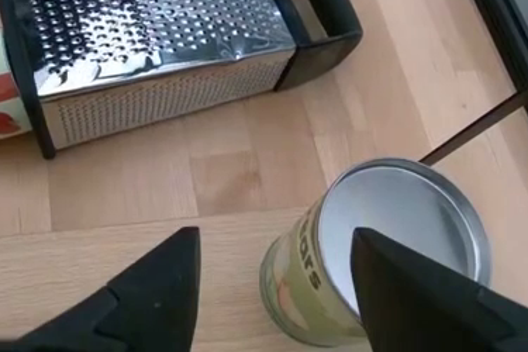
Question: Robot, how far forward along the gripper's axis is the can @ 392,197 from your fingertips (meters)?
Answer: 0.064 m

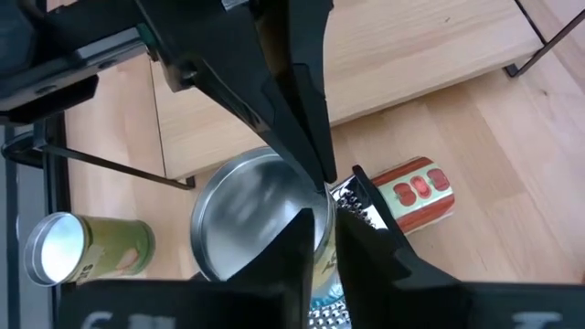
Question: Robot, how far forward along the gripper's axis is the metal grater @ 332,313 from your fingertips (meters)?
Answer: 0.087 m

